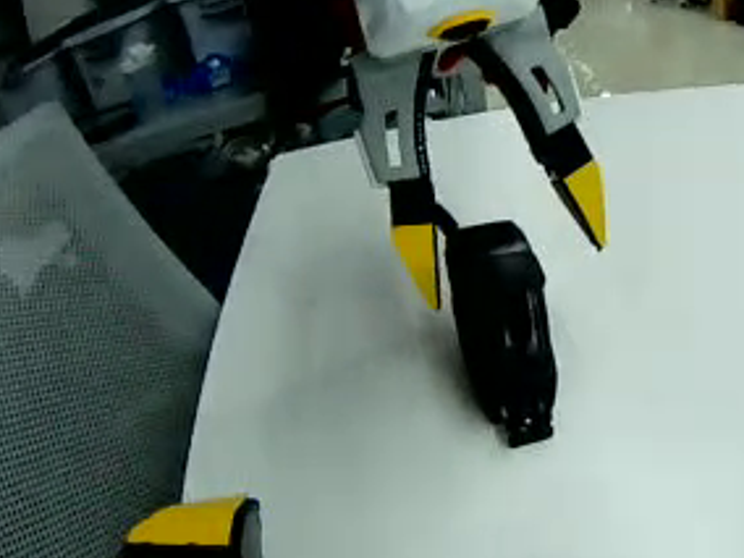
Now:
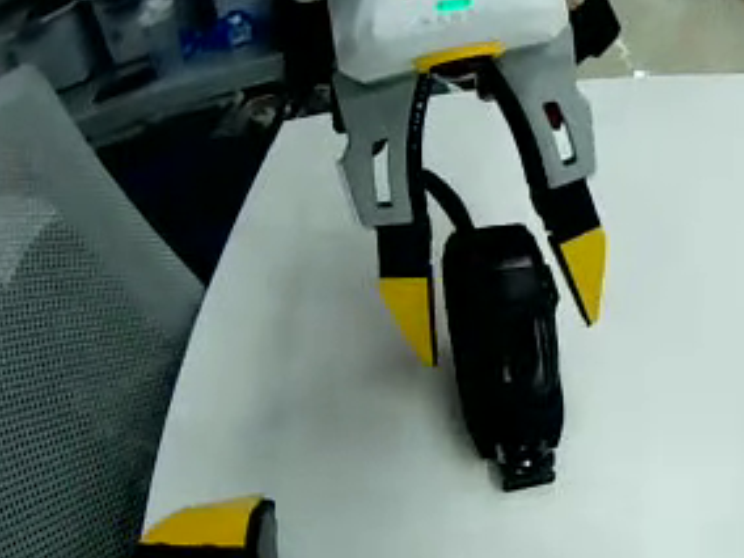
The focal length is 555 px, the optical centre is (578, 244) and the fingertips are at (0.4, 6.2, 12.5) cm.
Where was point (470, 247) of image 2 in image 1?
[460, 242]
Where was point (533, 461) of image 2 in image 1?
[533, 418]
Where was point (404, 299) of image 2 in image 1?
[415, 249]
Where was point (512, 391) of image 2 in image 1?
[512, 355]
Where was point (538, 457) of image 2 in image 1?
[538, 414]
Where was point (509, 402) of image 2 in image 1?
[510, 365]
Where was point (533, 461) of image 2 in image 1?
[533, 418]
